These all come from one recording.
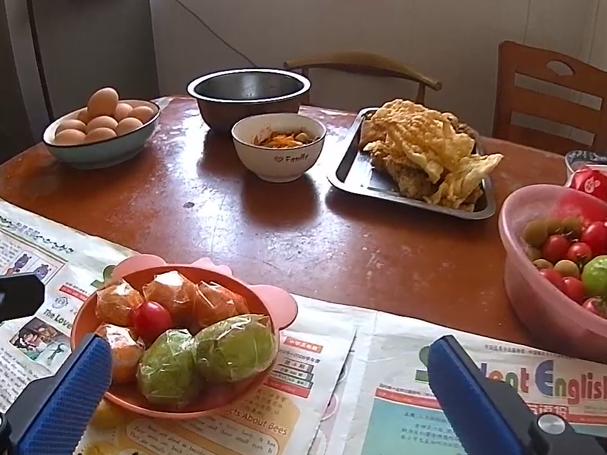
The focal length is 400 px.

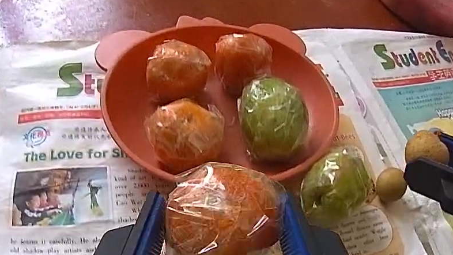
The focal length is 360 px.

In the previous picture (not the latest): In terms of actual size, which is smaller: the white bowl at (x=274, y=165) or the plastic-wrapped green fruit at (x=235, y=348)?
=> The plastic-wrapped green fruit
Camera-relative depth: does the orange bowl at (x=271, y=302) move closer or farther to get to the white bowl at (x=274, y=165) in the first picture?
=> Farther
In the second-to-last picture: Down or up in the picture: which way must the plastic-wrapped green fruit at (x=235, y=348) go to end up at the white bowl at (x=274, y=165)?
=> Up
